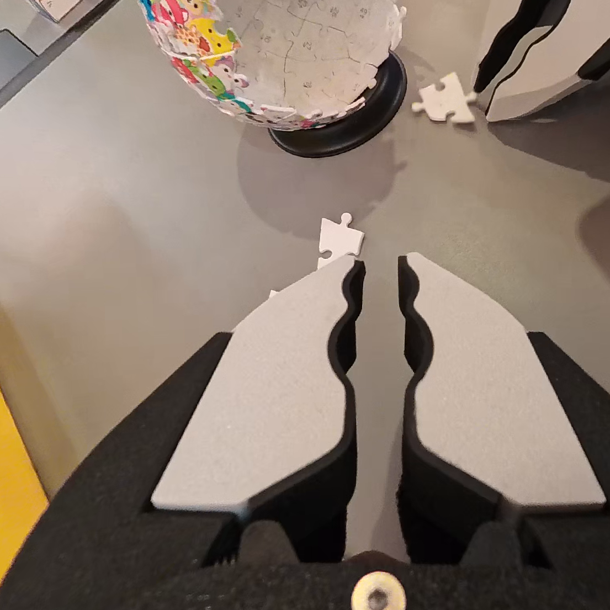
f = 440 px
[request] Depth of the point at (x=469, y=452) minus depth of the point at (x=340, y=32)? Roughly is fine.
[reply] -16 cm
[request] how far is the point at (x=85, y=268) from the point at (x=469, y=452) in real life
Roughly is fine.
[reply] 29 cm
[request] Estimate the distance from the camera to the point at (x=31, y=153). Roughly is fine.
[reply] 38 cm
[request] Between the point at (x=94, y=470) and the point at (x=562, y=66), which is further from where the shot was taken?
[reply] The point at (x=562, y=66)
